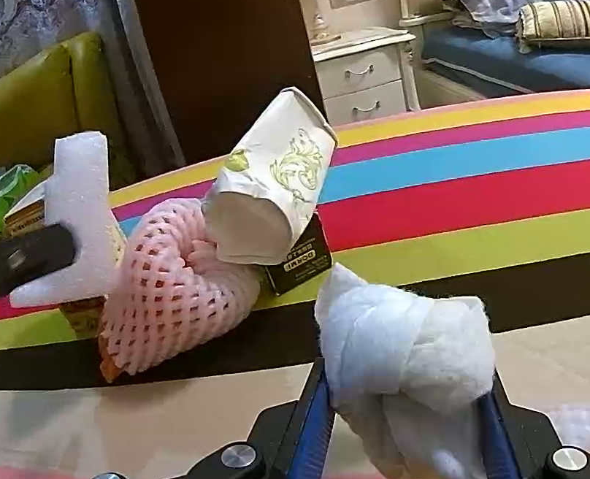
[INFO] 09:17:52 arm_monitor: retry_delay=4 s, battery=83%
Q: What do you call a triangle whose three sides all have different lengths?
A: A scalene triangle
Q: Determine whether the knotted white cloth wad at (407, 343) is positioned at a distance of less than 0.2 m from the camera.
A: Yes
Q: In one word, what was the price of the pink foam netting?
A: Unknown
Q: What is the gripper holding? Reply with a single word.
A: Cloth
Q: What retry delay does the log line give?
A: The retry delay is 4 s.
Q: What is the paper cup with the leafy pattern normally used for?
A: Holding drinks
